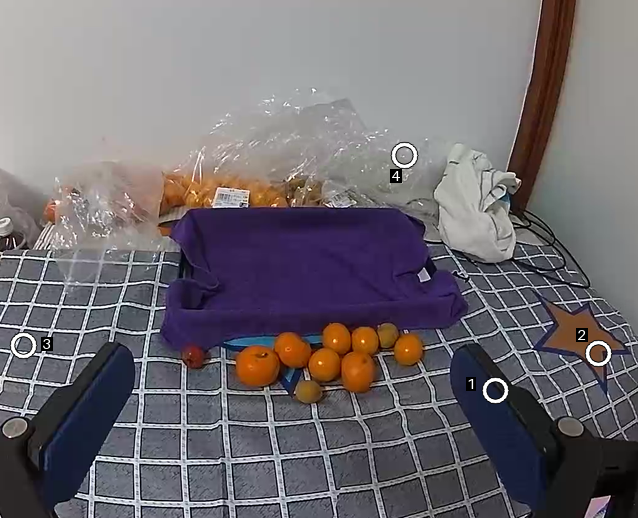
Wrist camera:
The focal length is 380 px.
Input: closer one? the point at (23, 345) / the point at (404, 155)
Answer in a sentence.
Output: Between the point at (404, 155) and the point at (23, 345), the nearer to the camera turns out to be the point at (23, 345).
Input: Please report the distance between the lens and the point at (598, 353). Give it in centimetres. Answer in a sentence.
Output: Measured from the camera, the point at (598, 353) is 41.7 centimetres away.
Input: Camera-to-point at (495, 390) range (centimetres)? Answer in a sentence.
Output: In this image, the depth of the point at (495, 390) is roughly 8.6 centimetres.
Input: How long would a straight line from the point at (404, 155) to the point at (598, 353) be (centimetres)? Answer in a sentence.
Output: The distance from the point at (404, 155) to the point at (598, 353) is 47.3 centimetres.
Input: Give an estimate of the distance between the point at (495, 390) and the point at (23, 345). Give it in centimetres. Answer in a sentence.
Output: The segment joining the point at (495, 390) and the point at (23, 345) has a length of 45.8 centimetres.
